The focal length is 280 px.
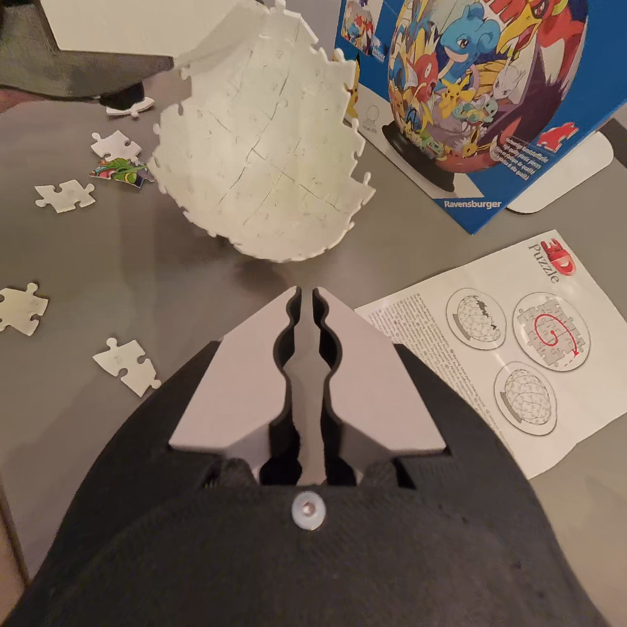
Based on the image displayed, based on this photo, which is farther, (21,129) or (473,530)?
(21,129)

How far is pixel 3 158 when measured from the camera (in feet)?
0.704

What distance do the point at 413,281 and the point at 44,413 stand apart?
264 mm

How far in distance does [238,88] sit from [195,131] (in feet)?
0.116

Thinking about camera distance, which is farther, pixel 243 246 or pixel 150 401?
pixel 243 246

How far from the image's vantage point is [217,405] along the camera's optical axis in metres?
0.072

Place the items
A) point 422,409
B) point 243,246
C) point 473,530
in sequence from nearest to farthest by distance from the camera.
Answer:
1. point 473,530
2. point 422,409
3. point 243,246

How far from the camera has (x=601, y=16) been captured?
0.432 ft

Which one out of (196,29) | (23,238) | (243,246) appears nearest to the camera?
(196,29)

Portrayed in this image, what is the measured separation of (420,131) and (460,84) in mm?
40

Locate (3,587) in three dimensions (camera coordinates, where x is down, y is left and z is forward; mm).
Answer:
(150, 169, 148)

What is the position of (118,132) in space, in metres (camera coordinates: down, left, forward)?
(-0.150, 0.162, 0.233)

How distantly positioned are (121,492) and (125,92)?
173 millimetres

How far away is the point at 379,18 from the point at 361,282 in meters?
0.183

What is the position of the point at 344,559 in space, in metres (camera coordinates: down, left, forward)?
(0.039, -0.005, 0.043)

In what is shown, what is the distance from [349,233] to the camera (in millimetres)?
234

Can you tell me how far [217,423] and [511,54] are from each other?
0.236 metres

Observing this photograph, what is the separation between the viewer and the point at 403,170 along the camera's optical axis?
25.9 centimetres

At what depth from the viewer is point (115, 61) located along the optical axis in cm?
11.4

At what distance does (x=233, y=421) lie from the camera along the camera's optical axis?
0.225 ft

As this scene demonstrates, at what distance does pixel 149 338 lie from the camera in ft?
0.614

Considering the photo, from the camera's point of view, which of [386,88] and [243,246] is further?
[386,88]

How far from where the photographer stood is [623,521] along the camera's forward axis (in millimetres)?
187
